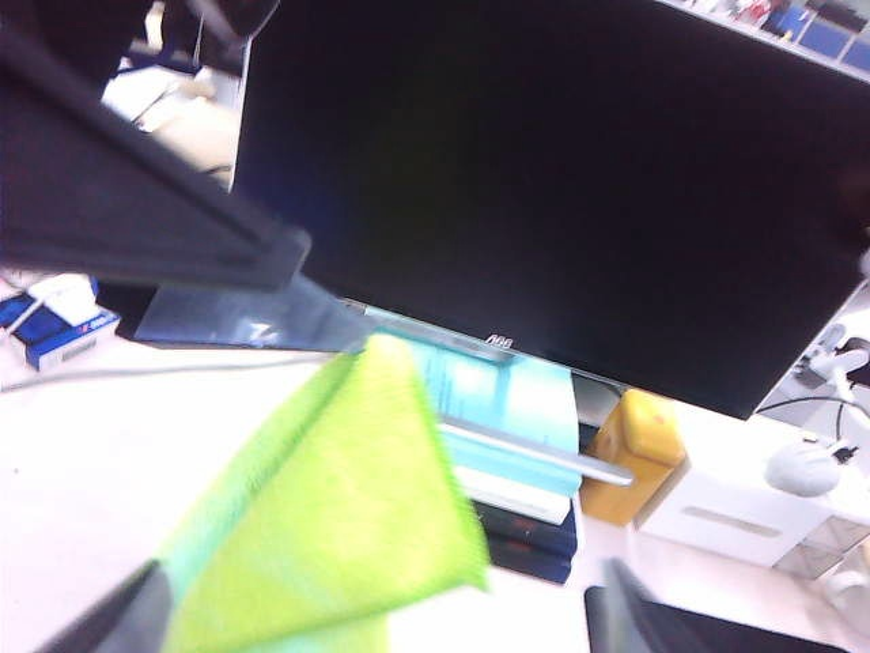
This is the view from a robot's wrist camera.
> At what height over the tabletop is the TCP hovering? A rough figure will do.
17 inches
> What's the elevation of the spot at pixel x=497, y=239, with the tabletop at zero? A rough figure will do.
11 inches
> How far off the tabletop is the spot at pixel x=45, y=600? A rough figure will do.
0 inches
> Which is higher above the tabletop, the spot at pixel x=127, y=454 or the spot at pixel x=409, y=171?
The spot at pixel x=409, y=171
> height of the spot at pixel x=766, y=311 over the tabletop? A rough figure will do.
12 inches
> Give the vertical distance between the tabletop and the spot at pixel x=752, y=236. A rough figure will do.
14 inches
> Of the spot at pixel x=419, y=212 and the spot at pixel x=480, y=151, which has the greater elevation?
The spot at pixel x=480, y=151
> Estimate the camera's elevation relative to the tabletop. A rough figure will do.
20 inches
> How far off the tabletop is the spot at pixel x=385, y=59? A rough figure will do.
16 inches
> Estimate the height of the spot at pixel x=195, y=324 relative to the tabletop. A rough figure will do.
15 inches
